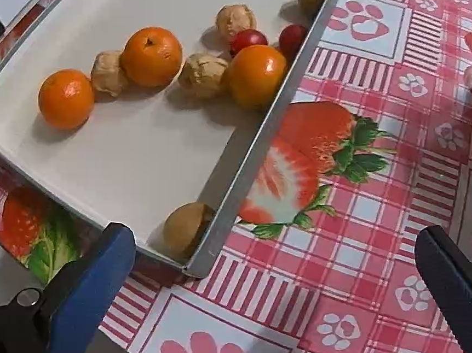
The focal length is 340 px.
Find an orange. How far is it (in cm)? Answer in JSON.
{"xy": [153, 52], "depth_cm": 18.6}
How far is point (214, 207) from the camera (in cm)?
16.9
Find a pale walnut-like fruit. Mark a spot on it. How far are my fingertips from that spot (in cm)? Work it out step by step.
Where the fingertips would meet: at (272, 217), depth: about 13.1 cm
Pale walnut-like fruit: at (201, 77), depth: about 18.3 cm
Ahead = object depth - fingertip depth = 18.3 - 13.1 = 5.2 cm
Right of the fingertips: about -3.9 cm
Down from the fingertips: about -6.4 cm
Total distance = sqrt(ahead^2 + right^2 + down^2) = sqrt(5.2^2 + (-3.9)^2 + (-6.4)^2) = 9.1 cm
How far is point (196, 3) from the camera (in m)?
0.249
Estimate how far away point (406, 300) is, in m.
0.140
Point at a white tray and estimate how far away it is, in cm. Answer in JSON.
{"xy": [147, 153], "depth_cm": 18.6}
